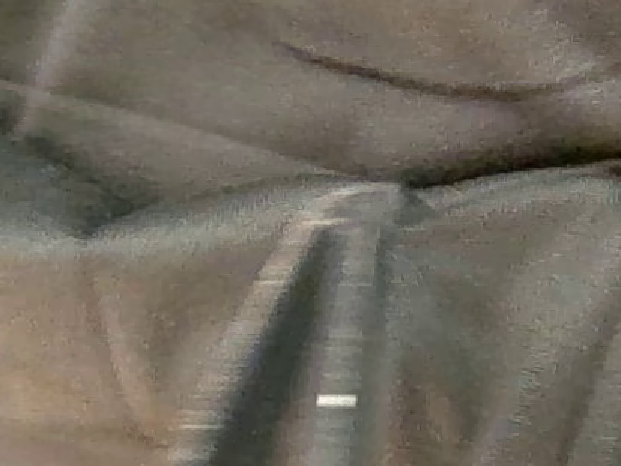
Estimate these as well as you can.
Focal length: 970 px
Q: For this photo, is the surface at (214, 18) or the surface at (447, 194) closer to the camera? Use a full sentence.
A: Out of the surface at (214, 18) and the surface at (447, 194), closest to the camera is the surface at (447, 194).
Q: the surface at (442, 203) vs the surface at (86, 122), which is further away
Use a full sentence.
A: Comparing how far the surface at (442, 203) and the surface at (86, 122) are from the camera, the farther is the surface at (86, 122).
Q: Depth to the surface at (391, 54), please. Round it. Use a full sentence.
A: The estimated depth of the surface at (391, 54) from the camera is 16 cm.
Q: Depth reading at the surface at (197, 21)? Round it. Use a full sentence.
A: Seen from the camera, the surface at (197, 21) lies at a depth of 18 cm.
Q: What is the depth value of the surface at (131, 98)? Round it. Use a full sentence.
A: Looking through the camera, the surface at (131, 98) is about 19 cm away.
